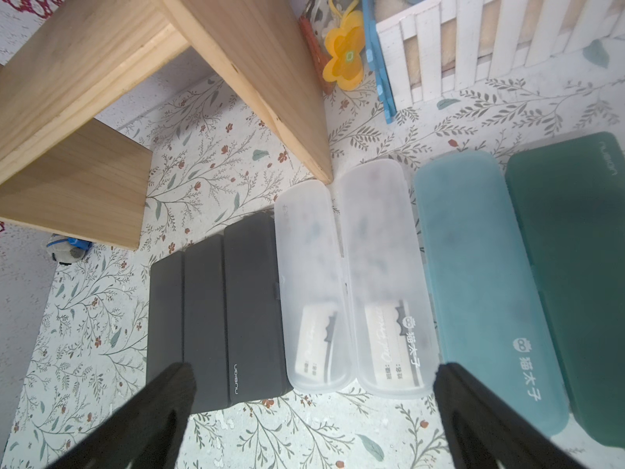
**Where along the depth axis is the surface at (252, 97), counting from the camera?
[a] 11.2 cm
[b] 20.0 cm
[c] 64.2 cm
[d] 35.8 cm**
b

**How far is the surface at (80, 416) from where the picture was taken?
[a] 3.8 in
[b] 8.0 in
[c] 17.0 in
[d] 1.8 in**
c

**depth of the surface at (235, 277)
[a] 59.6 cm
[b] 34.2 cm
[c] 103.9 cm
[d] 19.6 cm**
b

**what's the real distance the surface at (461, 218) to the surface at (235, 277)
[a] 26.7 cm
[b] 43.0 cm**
a

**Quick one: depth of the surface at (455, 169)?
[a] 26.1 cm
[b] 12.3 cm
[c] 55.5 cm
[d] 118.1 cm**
a

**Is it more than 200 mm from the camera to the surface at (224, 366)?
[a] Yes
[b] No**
a

